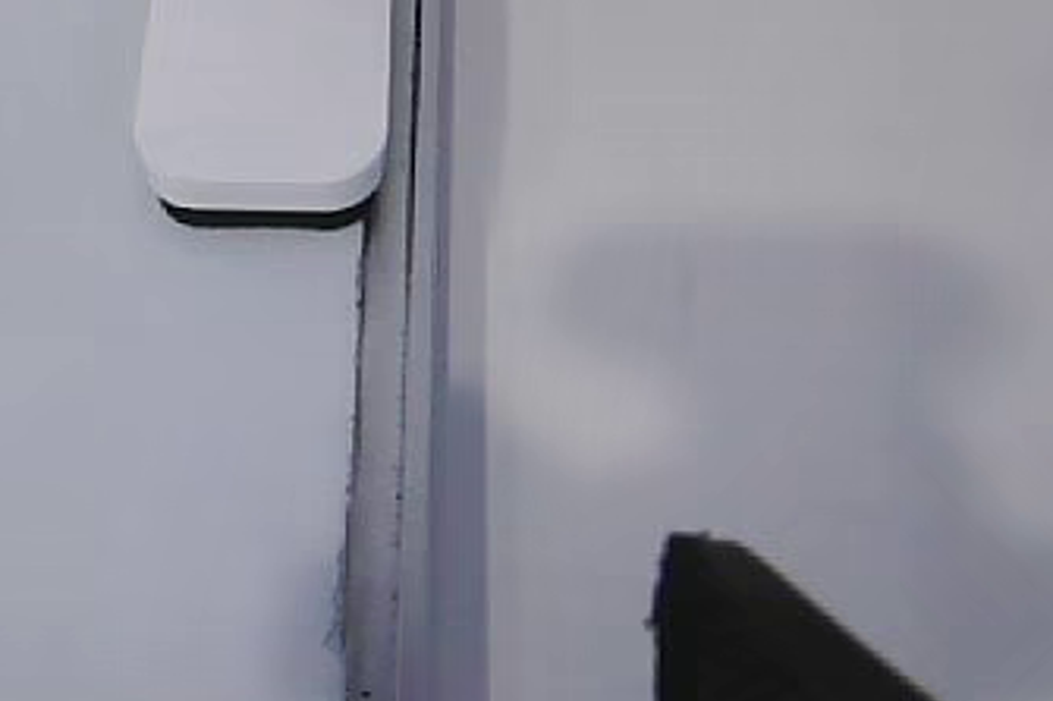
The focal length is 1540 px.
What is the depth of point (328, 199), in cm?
36.6
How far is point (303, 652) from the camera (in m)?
0.316
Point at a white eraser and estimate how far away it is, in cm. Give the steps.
Location: (271, 4)
Endpoints: (150, 16), (389, 28)
Span in pixels = sqrt((389 - 150)^2 + (28 - 16)^2) = 239 px
Real span ≈ 6.1 cm
Distance = focal length * real span / span in pixels = 1540 * 6.1 / 239 = 39.3 cm
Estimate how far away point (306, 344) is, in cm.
36.1
